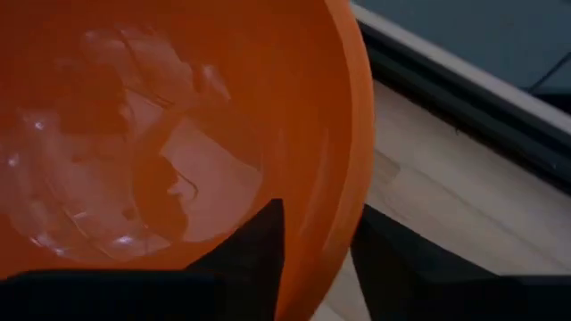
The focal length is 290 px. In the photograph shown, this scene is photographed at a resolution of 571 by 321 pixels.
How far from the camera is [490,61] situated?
176 mm

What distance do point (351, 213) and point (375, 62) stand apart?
136mm

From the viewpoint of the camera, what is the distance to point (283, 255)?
0.098 m

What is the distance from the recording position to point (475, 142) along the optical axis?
173mm

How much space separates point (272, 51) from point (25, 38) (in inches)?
5.52

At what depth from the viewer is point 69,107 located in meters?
0.178

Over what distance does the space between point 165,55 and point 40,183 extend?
0.104 metres

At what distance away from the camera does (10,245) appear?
0.481ft

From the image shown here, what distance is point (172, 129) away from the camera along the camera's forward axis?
171mm

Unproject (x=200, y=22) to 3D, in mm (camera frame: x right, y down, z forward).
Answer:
(-50, -79, 164)

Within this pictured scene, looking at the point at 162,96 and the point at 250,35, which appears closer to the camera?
the point at 250,35

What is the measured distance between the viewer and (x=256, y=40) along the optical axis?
15.3cm

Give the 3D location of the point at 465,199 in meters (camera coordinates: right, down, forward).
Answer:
(0.102, 0.021, 0.167)

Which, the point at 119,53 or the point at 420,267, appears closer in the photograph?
the point at 420,267

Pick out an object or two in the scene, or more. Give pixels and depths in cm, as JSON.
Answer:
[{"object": "bowl", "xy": [260, 245], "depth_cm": 6.9}]

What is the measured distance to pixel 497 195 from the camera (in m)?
0.164

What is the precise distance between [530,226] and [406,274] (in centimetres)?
14.2

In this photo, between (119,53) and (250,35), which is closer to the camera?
(250,35)
